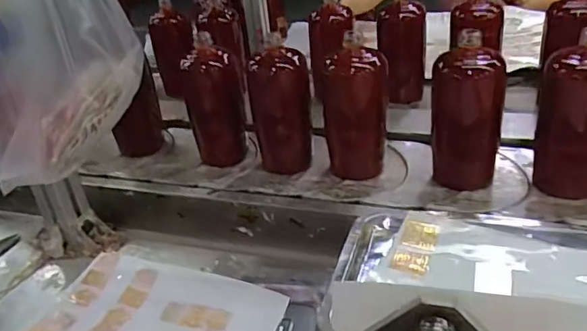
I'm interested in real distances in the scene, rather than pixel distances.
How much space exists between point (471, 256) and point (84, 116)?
393 mm

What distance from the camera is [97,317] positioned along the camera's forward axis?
51.5 cm

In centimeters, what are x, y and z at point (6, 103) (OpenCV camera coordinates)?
(-25.6, -5.6, 44.7)

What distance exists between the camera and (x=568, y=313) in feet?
1.217

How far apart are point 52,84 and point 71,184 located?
171 millimetres

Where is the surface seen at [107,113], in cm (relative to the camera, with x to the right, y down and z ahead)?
(-18.2, -5.1, 49.1)

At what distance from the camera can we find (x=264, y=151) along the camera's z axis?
2.326 ft

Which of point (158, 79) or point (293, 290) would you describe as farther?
point (158, 79)

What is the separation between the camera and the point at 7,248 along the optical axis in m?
0.645

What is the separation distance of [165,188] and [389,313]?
1.378ft

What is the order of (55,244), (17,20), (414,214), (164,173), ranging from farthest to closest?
(164,173) > (55,244) > (414,214) > (17,20)

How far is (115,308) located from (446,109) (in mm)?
431

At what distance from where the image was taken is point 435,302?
31.8 cm

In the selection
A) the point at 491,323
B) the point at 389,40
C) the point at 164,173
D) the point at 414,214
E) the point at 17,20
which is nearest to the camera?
the point at 491,323

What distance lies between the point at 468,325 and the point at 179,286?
332mm

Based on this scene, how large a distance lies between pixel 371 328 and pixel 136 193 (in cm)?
43.7

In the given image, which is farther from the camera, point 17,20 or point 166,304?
point 166,304

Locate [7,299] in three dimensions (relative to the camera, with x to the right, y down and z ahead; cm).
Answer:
(-31.5, 14.7, 55.2)

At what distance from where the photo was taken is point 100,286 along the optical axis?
549mm

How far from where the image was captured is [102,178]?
27.75 inches

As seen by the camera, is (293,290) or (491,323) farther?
(293,290)

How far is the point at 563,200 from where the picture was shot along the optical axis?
0.600 metres

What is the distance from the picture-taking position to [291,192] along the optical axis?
0.660 meters
